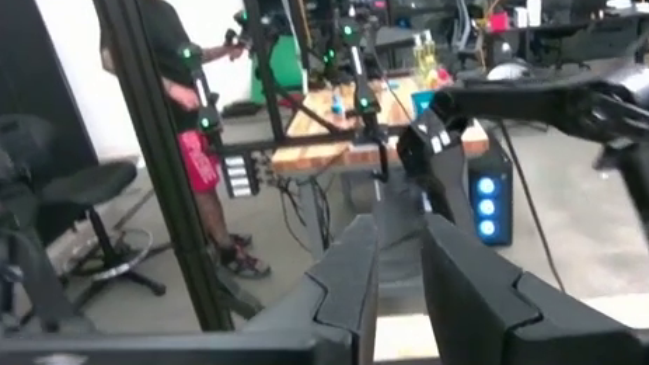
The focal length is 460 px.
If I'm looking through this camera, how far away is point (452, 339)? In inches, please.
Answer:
3.4 in
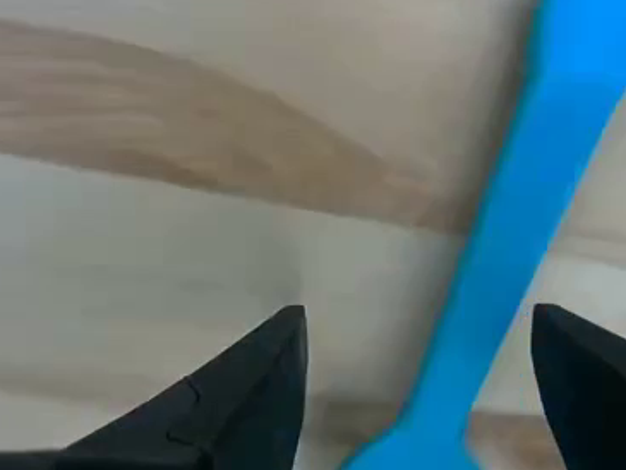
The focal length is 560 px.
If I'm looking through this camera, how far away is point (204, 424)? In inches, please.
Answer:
2.5 in
